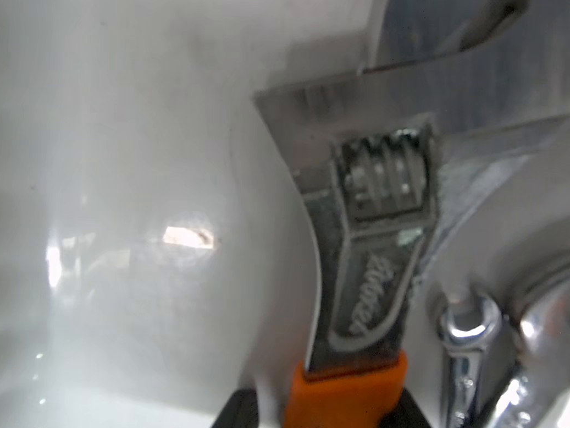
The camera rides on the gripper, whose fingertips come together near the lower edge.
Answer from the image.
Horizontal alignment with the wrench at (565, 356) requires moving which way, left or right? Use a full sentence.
To bring the tool in line with the wrench at (565, 356), nudge it right.
